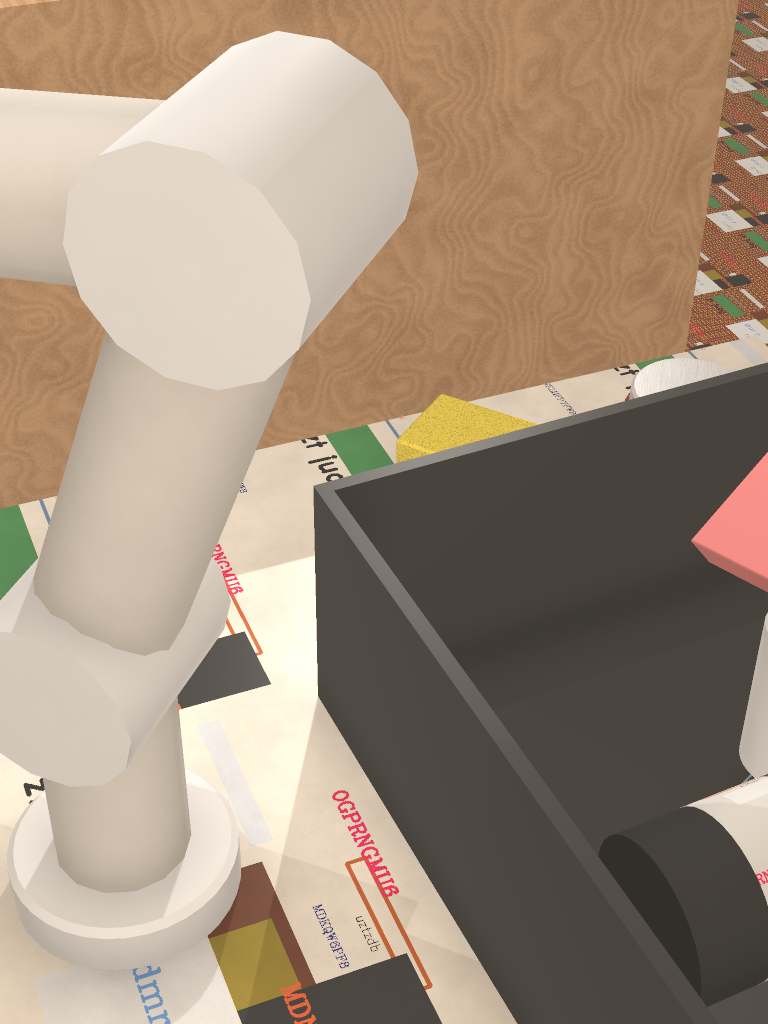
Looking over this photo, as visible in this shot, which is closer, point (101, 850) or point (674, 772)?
point (101, 850)

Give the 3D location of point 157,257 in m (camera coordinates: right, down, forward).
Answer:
(-0.080, -0.090, 0.559)

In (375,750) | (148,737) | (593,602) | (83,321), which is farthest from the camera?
(83,321)

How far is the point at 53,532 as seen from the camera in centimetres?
70.8

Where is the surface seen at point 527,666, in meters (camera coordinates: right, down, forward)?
(0.094, 0.101, 1.033)

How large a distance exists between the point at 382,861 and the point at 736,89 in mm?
3470

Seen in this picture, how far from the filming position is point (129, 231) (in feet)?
1.826

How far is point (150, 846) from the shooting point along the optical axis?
2.735ft

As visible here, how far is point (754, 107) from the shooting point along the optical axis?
3.925m

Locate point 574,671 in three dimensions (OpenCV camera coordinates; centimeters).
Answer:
(12.4, 10.4, 103.0)

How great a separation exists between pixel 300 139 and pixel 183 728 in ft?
1.708

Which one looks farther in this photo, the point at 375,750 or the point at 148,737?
the point at 375,750

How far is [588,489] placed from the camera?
0.998 meters

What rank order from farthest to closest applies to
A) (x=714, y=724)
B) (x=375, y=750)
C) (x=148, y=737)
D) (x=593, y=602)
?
(x=593, y=602) > (x=714, y=724) > (x=375, y=750) > (x=148, y=737)

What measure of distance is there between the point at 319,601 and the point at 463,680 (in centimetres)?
19.1

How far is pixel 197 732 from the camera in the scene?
0.988 metres

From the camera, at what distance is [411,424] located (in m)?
1.200

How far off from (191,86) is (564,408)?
2.385ft

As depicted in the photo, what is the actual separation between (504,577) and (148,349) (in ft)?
1.537

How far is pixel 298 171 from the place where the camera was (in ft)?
1.789

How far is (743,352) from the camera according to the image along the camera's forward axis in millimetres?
1340

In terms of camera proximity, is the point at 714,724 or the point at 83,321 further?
the point at 83,321

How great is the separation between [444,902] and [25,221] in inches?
18.55
